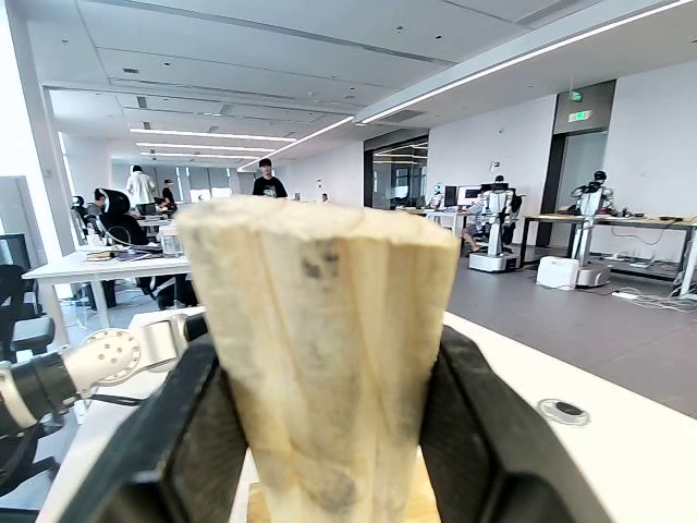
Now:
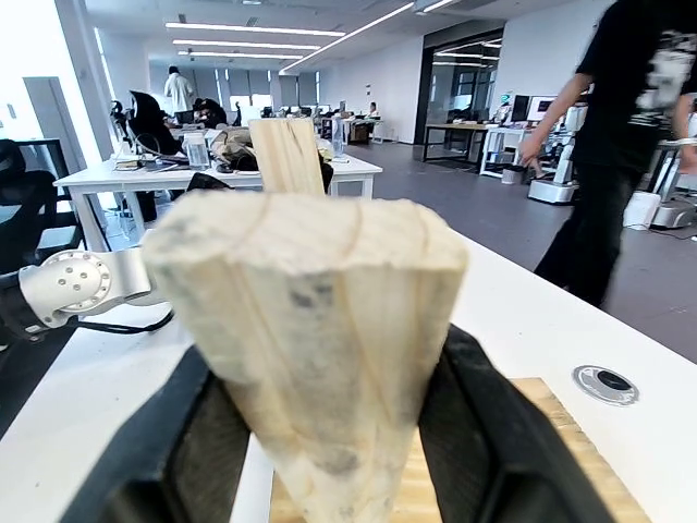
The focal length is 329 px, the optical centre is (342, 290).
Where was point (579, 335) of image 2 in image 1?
[536, 375]
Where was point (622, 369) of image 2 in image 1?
[574, 399]
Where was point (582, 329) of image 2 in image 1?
[537, 371]
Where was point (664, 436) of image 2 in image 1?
[616, 445]
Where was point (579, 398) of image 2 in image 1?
hidden
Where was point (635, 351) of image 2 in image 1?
[580, 384]
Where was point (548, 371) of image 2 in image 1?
hidden
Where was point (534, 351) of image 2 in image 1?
hidden
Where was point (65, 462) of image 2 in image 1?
out of view
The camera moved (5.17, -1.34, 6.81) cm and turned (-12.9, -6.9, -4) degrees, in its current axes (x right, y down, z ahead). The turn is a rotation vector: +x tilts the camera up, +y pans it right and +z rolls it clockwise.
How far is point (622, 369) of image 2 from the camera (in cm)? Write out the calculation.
In image 1: (574, 399)
Lens distortion: small
Corrected for the turn = (574, 399) rotated by (12.9, 6.9, 4) degrees = (617, 345)
Parallax in y = 345 - 369 = -24 px
Pixels from centre = 345 - 290 = 55 px
Depth = (focal length · move down - pixels from centre · move ahead) / parallax = (329 · (-1.34) - 55 · 6.81) / (-24) = (-440.86 - 374.55) / (-24) = -815.41 / (-24) = 34.0 cm
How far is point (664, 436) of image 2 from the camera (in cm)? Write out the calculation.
In image 1: (616, 445)
Lens distortion: small
Corrected for the turn = (616, 445) rotated by (12.9, 6.9, 4) degrees = (652, 393)
Parallax in y = 393 - 436 = -43 px
Pixels from centre = 393 - 290 = 103 px
Depth = (focal length · move down - pixels from centre · move ahead) / parallax = (329 · (-1.34) - 103 · 6.81) / (-43) = (-440.86 - 701.43) / (-43) = -1142.29 / (-43) = 26.6 cm
